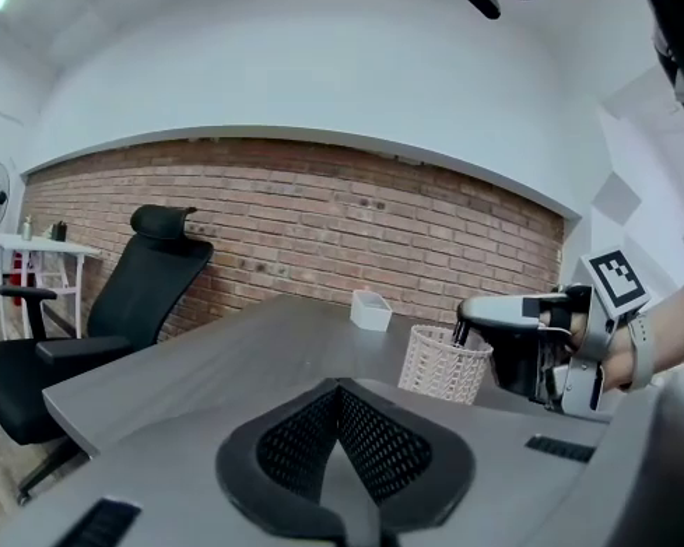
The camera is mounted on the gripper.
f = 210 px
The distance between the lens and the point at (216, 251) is 89.1 cm.
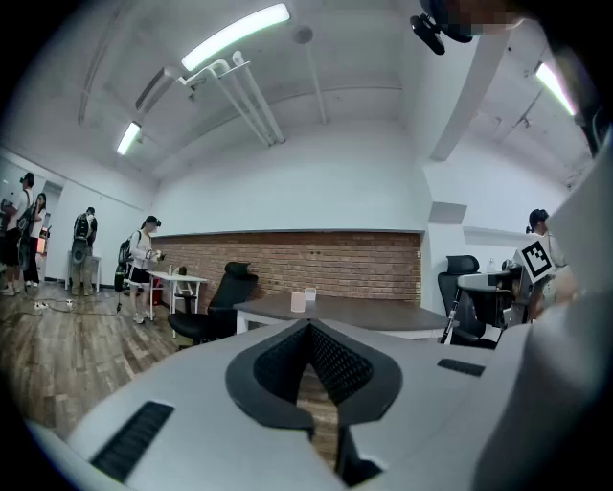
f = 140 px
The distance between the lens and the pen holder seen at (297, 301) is 79.7 cm.
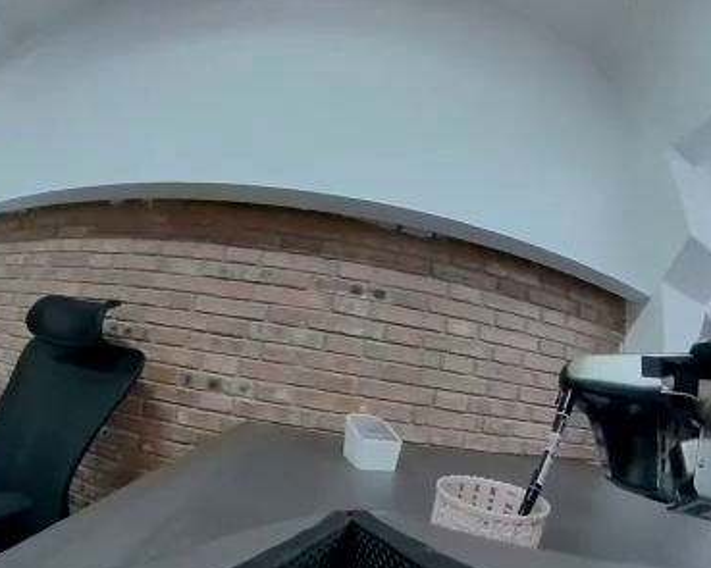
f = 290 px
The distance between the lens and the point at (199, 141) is 89.7 cm.
